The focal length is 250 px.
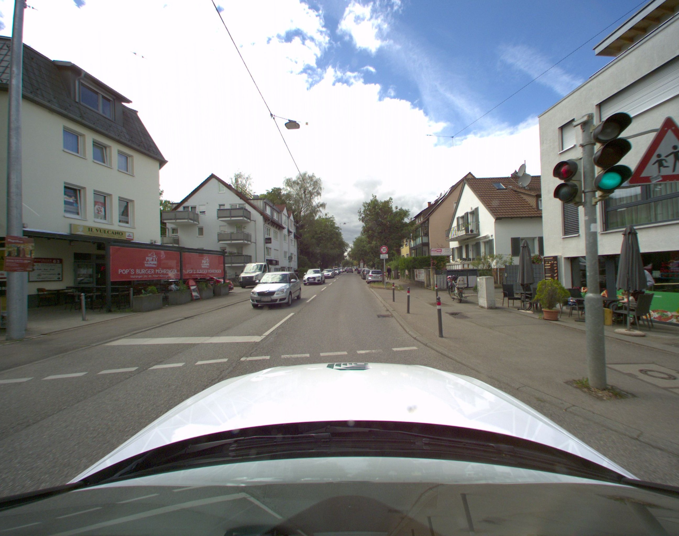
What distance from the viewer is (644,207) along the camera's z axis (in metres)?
7.95

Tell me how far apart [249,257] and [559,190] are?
30181mm

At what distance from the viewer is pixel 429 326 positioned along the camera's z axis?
6.48 meters

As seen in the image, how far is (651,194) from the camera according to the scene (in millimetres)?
7767

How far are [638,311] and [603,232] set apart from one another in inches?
139

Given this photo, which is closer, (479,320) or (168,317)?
(479,320)

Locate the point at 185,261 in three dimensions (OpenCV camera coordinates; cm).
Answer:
(-847, -27, 1357)

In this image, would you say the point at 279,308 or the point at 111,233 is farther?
the point at 111,233

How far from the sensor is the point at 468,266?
18853mm

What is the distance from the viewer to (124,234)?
596 inches

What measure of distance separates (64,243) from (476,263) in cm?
2271

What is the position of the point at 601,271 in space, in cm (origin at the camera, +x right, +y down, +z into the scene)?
(2838, 50, 2808)

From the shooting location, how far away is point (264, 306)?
1079 cm

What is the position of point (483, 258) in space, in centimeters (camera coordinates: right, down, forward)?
(930, -54, 1693)

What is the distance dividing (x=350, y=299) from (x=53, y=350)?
9.82 m

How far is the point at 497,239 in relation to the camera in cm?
1812

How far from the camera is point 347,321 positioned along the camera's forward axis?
24.4 feet

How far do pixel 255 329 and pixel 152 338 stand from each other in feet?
7.69

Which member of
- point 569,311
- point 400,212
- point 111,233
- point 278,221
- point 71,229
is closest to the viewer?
point 569,311

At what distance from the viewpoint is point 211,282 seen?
592 inches

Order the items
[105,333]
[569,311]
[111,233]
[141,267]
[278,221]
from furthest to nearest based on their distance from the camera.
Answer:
[278,221] → [111,233] → [141,267] → [569,311] → [105,333]

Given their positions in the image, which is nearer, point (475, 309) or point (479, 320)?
point (479, 320)

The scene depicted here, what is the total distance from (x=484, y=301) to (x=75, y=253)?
63.4 ft
